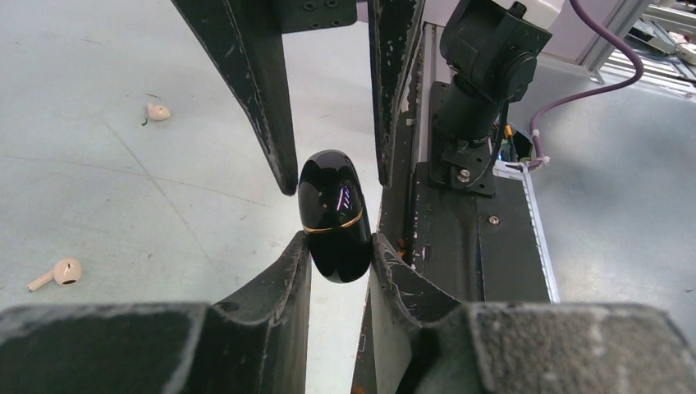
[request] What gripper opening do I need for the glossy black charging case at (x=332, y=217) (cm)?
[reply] I'd estimate 2.2cm.
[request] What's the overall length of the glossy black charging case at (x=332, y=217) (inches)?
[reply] That's around 2.0in.
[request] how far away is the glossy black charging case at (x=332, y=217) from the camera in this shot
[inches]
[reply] 4.6in, roughly.
